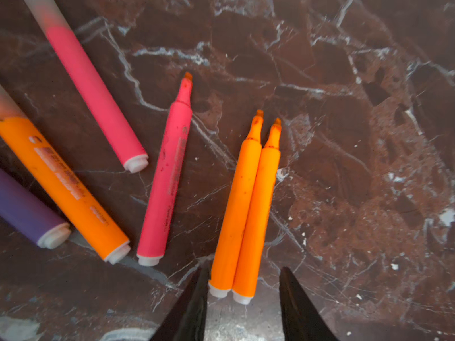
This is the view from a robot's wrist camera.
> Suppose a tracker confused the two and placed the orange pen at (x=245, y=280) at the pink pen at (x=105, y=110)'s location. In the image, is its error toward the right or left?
Left.
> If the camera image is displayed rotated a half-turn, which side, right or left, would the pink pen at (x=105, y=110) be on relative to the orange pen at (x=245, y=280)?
Right.
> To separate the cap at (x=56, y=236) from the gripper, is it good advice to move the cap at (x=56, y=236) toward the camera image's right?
No.
